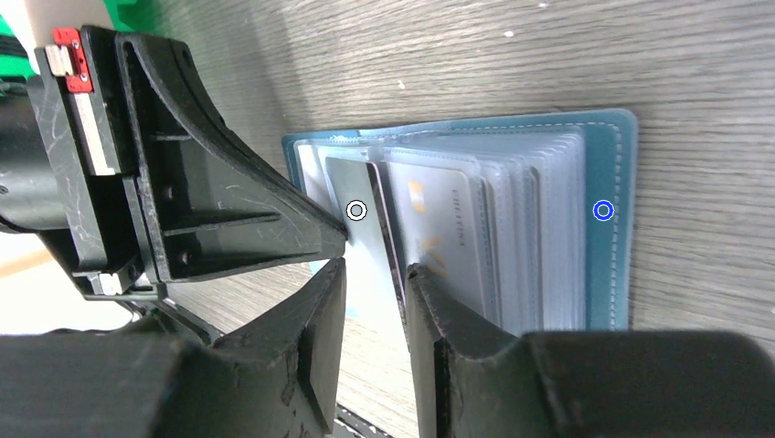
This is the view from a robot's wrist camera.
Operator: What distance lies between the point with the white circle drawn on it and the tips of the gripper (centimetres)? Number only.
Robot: 3.1
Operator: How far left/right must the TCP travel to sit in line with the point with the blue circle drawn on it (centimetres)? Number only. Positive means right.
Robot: 6.8
